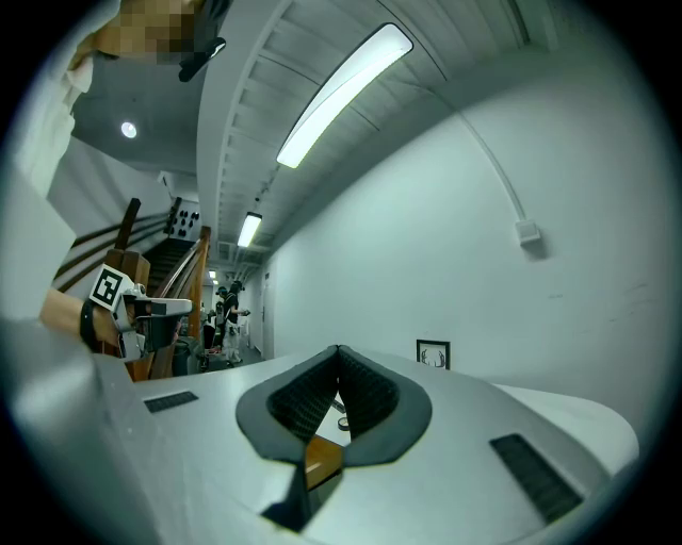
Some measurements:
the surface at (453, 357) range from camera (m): 0.6
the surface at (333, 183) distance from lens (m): 1.6
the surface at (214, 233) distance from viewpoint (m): 2.5
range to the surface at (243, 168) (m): 1.5
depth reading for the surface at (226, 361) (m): 2.0
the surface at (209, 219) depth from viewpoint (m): 2.1
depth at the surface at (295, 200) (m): 2.2
